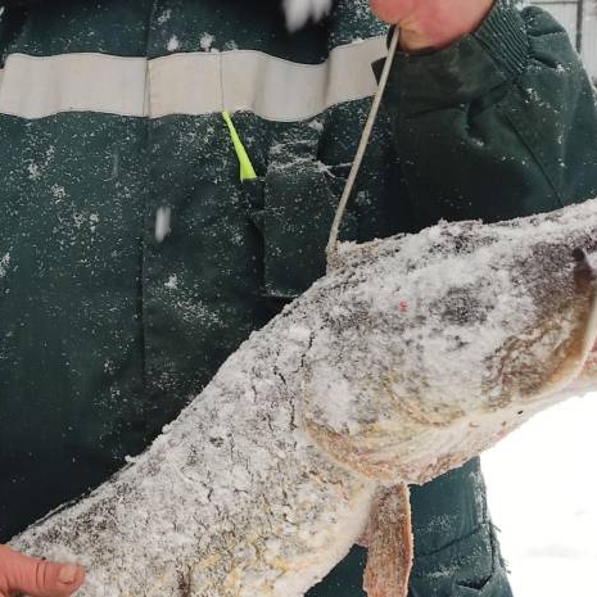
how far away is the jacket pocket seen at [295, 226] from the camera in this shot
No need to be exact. Measured from the camera, the jacket pocket seen at [295, 226] is 1.13 m away.
